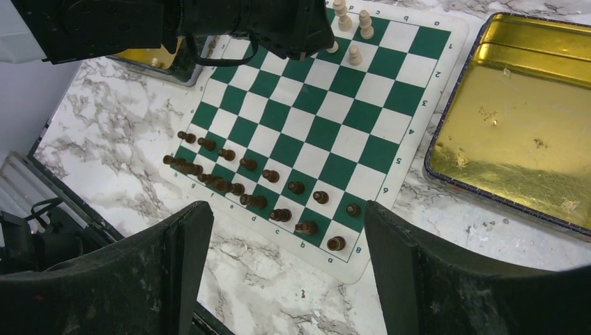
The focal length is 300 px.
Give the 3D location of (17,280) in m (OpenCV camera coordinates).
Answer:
(-0.045, 0.018, 0.048)

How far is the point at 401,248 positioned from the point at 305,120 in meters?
0.31

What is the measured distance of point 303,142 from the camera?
391mm

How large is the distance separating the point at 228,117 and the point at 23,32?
0.27 meters

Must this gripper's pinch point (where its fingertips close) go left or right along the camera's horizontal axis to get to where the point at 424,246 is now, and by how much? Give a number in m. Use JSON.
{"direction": "right", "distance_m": 0.042}

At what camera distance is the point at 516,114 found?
1.020 feet

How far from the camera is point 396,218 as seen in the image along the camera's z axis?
0.377ft

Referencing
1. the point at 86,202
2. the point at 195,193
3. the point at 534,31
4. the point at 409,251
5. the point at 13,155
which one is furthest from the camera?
the point at 13,155

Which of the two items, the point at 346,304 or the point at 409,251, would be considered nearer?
the point at 409,251

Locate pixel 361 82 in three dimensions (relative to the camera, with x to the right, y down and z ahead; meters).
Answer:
(0.081, -0.109, 0.379)

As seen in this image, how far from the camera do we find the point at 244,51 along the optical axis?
0.45 meters

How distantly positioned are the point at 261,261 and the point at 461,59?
1.108ft

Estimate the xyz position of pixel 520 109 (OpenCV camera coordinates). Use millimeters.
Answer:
(231, -62, 310)

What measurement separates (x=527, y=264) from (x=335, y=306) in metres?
0.20

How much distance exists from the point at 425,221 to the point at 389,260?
0.24 meters

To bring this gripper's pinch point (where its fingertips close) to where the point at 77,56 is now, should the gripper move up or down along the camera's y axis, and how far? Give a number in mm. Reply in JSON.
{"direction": "up", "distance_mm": 94}

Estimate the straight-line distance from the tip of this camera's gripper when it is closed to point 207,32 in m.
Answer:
0.17

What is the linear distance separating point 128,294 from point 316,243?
29.7 cm

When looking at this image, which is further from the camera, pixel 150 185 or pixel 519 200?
pixel 150 185

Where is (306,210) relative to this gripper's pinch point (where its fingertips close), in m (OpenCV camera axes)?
(0.017, 0.031, 0.224)

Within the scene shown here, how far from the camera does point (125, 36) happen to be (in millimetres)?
200

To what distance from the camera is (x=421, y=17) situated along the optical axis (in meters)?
0.37

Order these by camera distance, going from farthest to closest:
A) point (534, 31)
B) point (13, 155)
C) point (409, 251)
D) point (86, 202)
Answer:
point (13, 155) > point (86, 202) > point (534, 31) > point (409, 251)

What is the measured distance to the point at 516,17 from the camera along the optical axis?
0.932ft

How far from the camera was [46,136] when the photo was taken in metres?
0.58

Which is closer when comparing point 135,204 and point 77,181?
point 135,204

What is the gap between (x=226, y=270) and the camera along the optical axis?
1.303 ft
